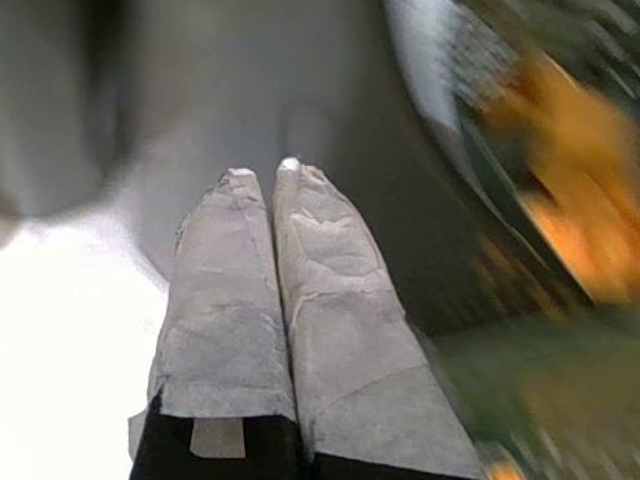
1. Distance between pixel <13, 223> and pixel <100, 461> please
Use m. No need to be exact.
0.21 m
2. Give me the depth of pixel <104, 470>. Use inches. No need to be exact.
25 in
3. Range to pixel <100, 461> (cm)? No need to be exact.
64 cm
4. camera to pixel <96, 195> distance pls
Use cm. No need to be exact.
65 cm
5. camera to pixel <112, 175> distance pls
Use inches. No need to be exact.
24 in
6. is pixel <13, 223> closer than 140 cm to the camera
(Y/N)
Y
